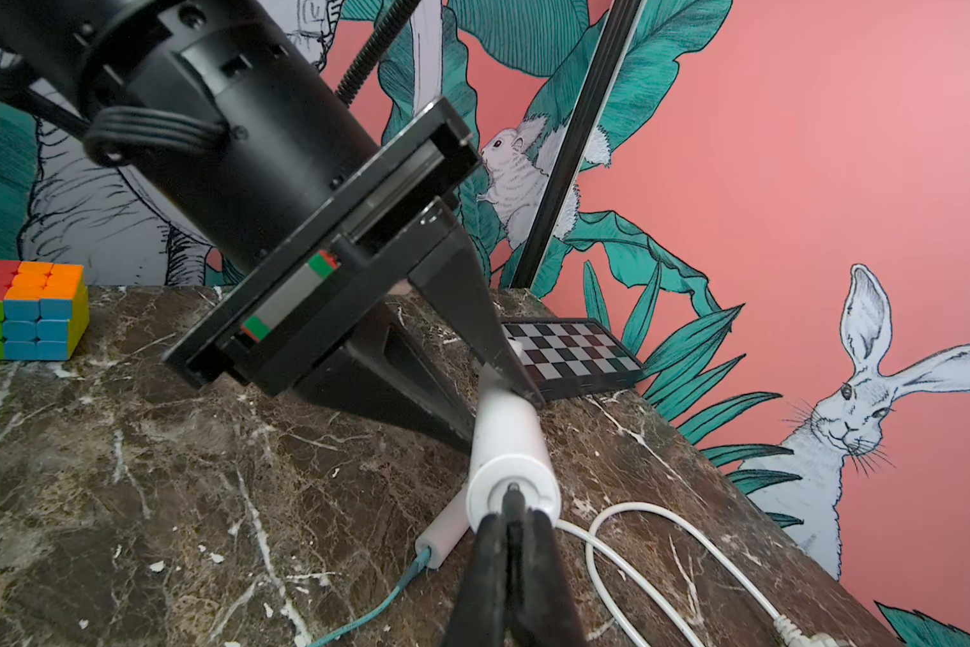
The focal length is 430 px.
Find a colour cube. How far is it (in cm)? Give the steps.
Location: (26, 302)
Edge pixels: (26, 359), (27, 261)
Size in pixels = sqrt((27 - 26)^2 + (359 - 261)^2) = 98 px
Physical size: about 7.4 cm
Distance = focal length * physical size / size in pixels = 430 * 7.4 / 98 = 32.5 cm
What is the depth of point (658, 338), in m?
0.670
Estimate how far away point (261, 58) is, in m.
0.116
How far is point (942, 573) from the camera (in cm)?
43.9
